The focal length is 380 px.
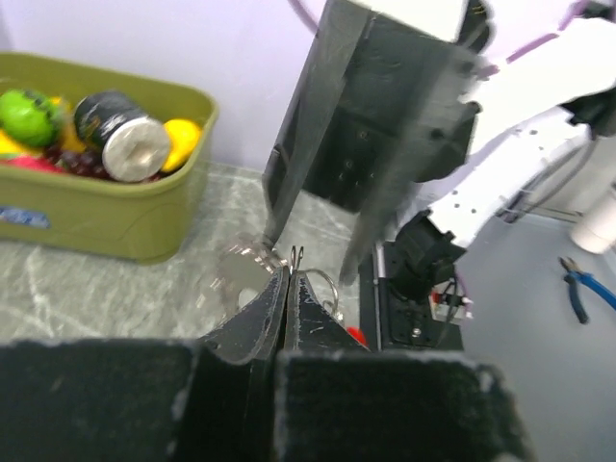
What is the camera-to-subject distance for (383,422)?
0.029m

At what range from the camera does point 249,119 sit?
0.745m

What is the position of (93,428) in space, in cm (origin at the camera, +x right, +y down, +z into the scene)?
(-1.7, 1.5, 2.9)

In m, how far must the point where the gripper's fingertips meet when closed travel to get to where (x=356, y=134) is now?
0.093

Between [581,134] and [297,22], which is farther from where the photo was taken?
[297,22]

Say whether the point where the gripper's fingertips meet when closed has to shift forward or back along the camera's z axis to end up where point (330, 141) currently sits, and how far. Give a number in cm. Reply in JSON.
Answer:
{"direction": "forward", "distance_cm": 5.6}

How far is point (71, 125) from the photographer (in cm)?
56.4

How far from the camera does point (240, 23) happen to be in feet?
2.058

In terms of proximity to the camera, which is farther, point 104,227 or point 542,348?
point 542,348

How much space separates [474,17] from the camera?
23.7cm

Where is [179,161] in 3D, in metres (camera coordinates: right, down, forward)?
(-0.205, -0.116, 0.605)

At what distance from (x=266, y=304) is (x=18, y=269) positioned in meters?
0.562

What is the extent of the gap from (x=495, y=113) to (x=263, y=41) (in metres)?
0.452

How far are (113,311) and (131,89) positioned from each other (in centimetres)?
36.1

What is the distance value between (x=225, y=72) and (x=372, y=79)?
0.573 m

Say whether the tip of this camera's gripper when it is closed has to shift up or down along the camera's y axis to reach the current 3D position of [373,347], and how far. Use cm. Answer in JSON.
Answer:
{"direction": "down", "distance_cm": 14.6}

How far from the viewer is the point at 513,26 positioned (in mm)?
598

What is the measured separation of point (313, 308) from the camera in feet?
0.332

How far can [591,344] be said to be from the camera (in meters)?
0.607

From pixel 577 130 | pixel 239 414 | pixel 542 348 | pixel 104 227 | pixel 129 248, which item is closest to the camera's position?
pixel 239 414

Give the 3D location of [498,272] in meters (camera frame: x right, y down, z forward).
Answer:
(0.350, 0.072, 0.686)

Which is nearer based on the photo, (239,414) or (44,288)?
(239,414)

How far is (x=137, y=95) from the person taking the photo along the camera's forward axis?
61.8 cm

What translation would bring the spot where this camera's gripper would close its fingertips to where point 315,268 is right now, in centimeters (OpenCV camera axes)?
(2.0, 3.9, 46.7)

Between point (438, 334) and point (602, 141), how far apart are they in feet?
1.969

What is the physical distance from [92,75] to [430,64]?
2.018ft

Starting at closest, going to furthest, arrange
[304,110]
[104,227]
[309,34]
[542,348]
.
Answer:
1. [304,110]
2. [104,227]
3. [542,348]
4. [309,34]
